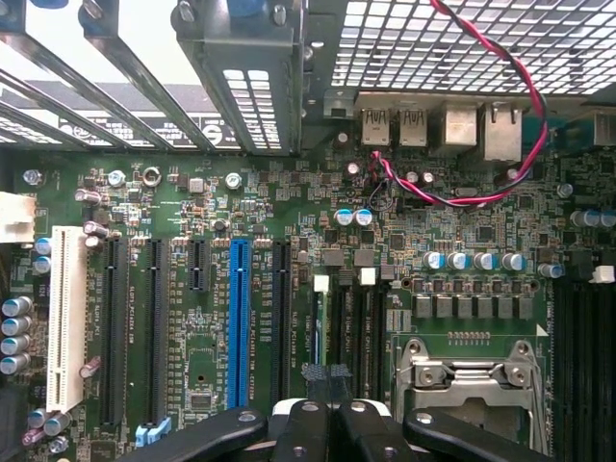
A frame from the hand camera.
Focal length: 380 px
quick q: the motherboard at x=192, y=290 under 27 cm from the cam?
Yes
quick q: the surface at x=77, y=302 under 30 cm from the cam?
Yes
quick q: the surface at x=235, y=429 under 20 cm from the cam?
Yes
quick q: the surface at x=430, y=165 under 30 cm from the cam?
Yes
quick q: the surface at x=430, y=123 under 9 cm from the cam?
No
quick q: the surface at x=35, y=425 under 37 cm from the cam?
Yes
